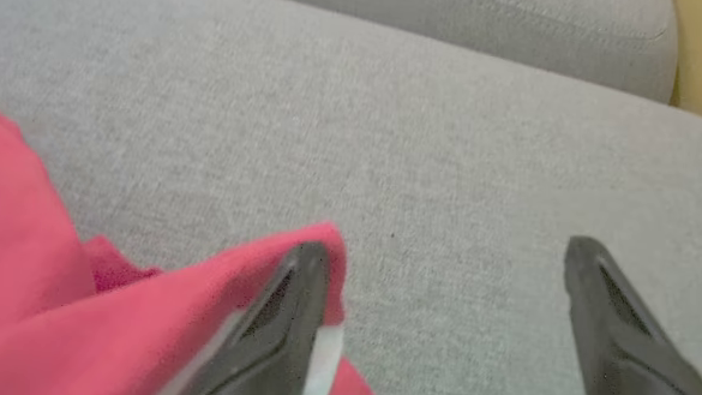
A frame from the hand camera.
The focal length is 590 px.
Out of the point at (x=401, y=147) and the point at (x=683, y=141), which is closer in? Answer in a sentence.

Of the point at (x=401, y=147) and the point at (x=683, y=141), the shallower in depth is the point at (x=401, y=147).

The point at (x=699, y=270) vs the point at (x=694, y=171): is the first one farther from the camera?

no

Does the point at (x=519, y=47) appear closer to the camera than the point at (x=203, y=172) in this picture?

no

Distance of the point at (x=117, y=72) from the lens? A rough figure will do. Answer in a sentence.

From the look of it, the point at (x=117, y=72) is 25 cm from the camera.

